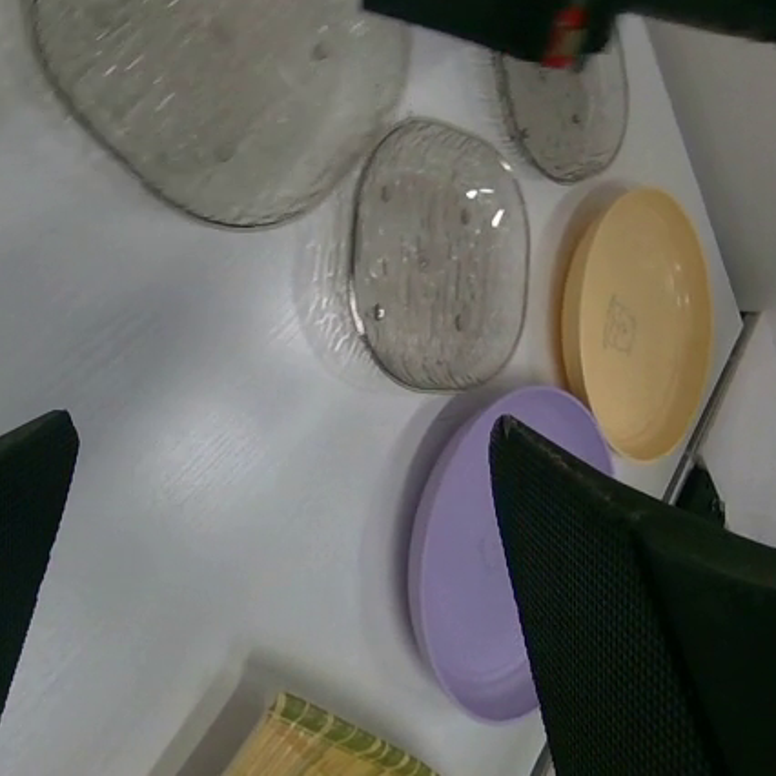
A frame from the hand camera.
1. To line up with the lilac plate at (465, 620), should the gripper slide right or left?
right
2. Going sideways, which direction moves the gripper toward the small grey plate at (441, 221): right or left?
right
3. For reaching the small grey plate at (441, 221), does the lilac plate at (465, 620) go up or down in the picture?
up
